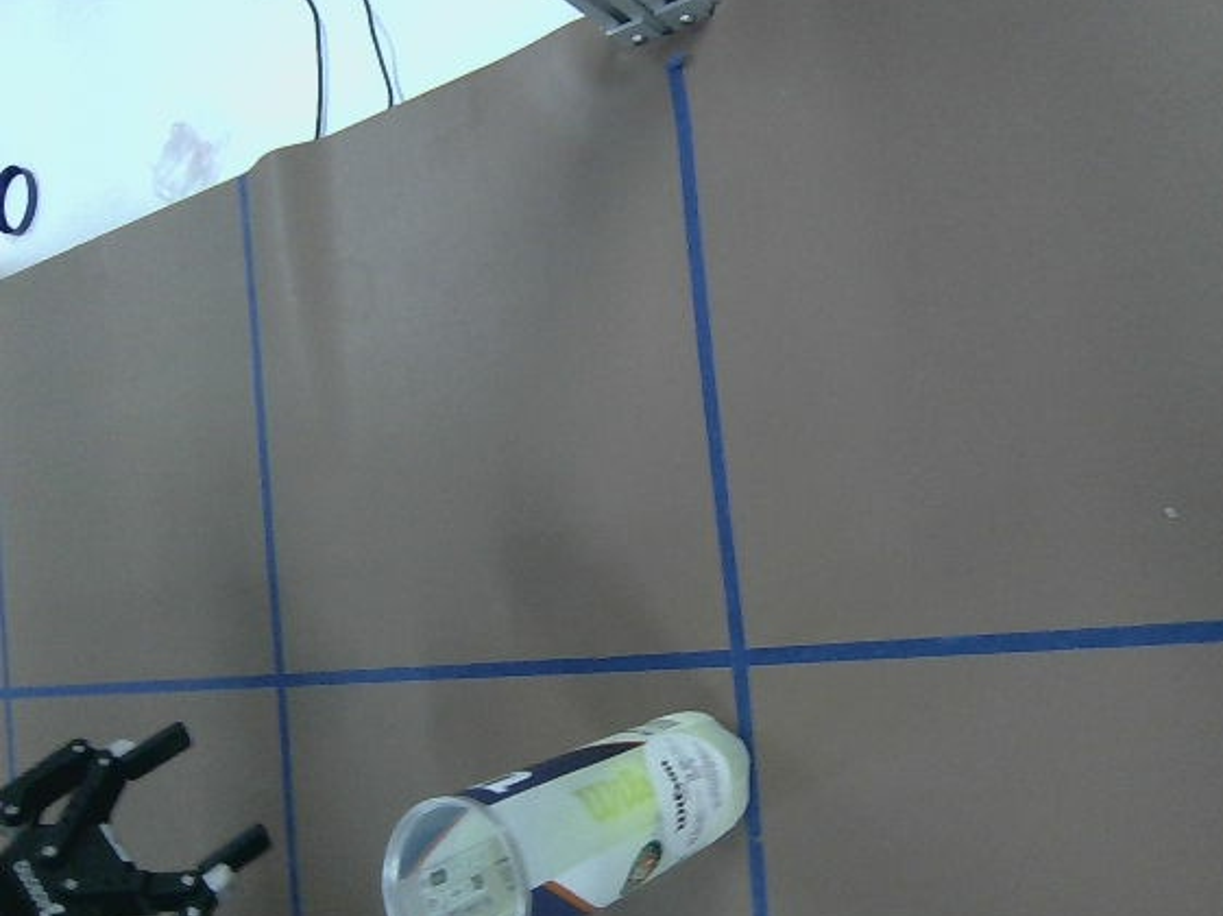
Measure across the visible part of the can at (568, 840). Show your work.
Real size ≈ 7.0 cm
Opposite edges: (524, 769), (608, 904)
Size in pixels = sqrt((608 - 524)^2 + (904 - 769)^2) = 159 px
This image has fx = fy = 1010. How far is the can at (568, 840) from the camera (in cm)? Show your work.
Depth = focal length * real size / size in pixels = 1010 * 7.0 / 159 = 44.5 cm
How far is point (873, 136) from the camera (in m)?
0.540
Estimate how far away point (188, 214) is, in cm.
82.7
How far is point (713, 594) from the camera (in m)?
0.591
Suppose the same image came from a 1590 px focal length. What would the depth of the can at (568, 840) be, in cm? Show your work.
Depth = focal length * real size / size in pixels = 1590 * 7.0 / 159 = 70.0 cm
